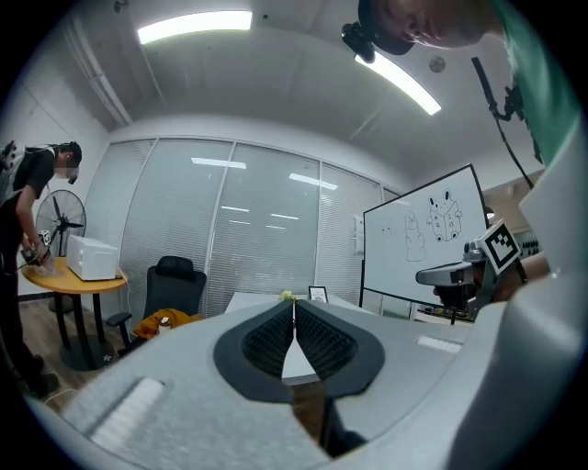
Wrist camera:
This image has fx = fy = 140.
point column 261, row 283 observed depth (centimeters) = 131
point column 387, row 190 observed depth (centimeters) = 213
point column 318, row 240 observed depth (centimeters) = 154
